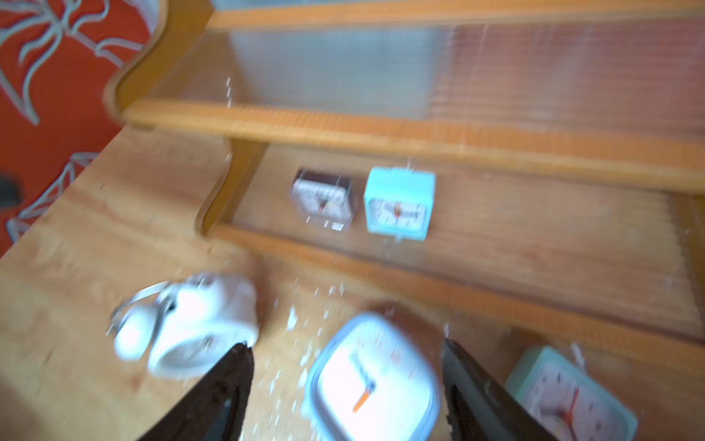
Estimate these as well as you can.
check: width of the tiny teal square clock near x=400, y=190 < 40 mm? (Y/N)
N.
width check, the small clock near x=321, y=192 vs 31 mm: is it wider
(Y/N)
Y.
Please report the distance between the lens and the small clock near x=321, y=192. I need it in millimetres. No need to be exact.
243 mm.
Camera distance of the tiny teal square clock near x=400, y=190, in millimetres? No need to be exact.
218 mm.
